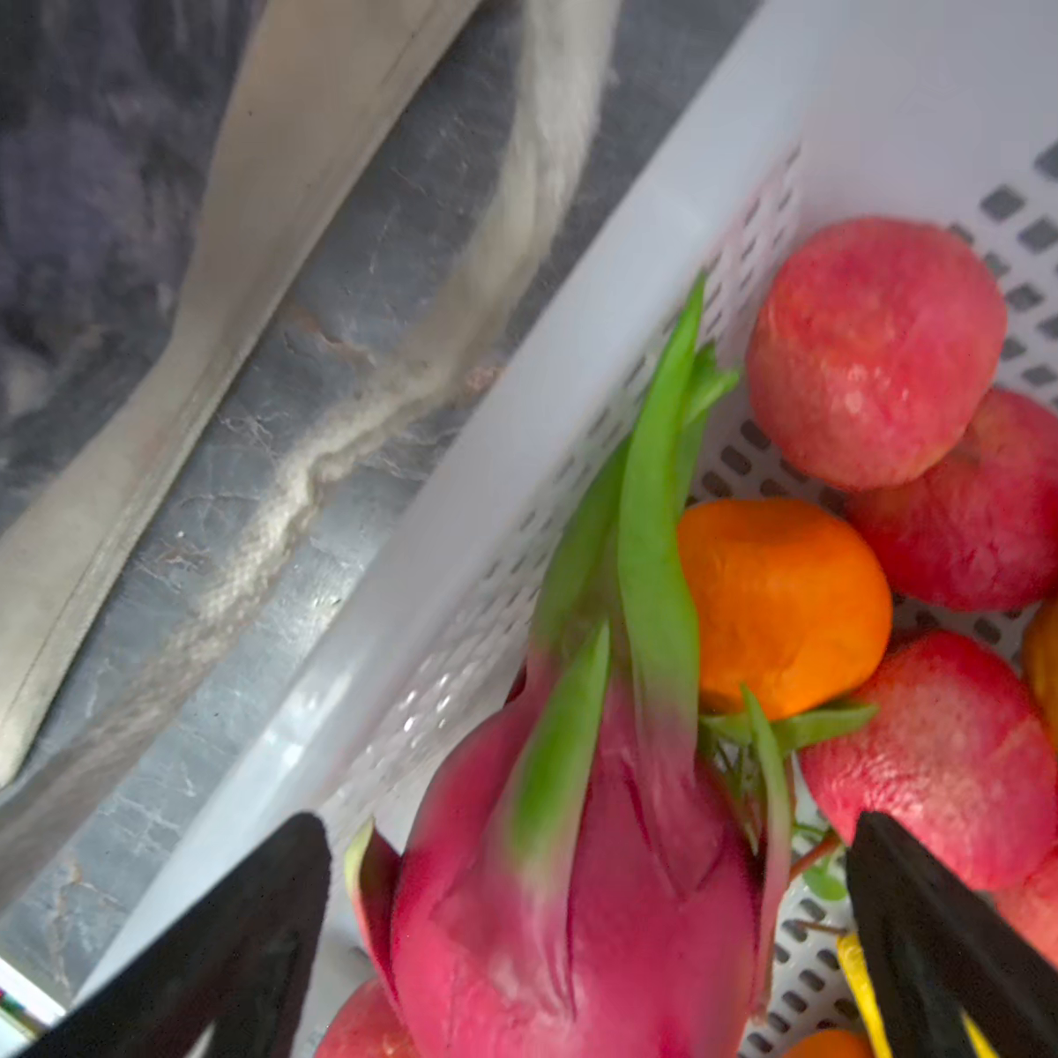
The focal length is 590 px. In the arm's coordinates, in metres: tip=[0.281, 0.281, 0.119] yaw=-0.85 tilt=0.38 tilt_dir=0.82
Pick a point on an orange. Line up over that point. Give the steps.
Orange: pixel (786, 605)
Where the gripper would land: (580, 829)
Error right in the picture: about 0.045 m
Error up in the picture: about 0.026 m
Picture right, in the arm's axes = (cos(yaw), sin(yaw)) = (cos(-0.85), sin(-0.85)) = (0.660, -0.751)
Picture up, in the arm's axes = (-sin(yaw), cos(yaw)) = (0.751, 0.660)
Move = error right * picture right + error up * picture up = 0.045 * (0.660, -0.751) + 0.026 * (0.751, 0.660) = (0.049, -0.017) m
New position = tip + move = (0.281, 0.281) + (0.049, -0.017) = (0.330, 0.264) m
Distance to move = sqrt(0.049^2 + (-0.017)^2) = 0.052 m
Lined up before moving (within 0.02 m)? 0.052 >= 0.02, so no
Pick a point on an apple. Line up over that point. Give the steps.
Apple: pixel (931, 761)
Where the gripper would land: (580, 829)
Error right in the picture: about 0.080 m
Error up in the picture: about -0.009 m (measured parallel to the ground, though from here the point appears above the landing spot)
Picture right, in the arm's axes = (cos(yaw), sin(yaw)) = (cos(-0.85), sin(-0.85)) = (0.660, -0.751)
Picture up, in the arm's axes = (-sin(yaw), cos(yaw)) = (0.751, 0.660)
Move = error right * picture right + error up * picture up = 0.080 * (0.660, -0.751) + (-0.009) * (0.751, 0.660) = (0.046, -0.066) m
New position = tip + move = (0.281, 0.281) + (0.046, -0.066) = (0.327, 0.215) m
Distance to move = sqrt(0.046^2 + (-0.066)^2) = 0.080 m
Lined up before moving (within 0.02 m)? 0.080 >= 0.02, so no
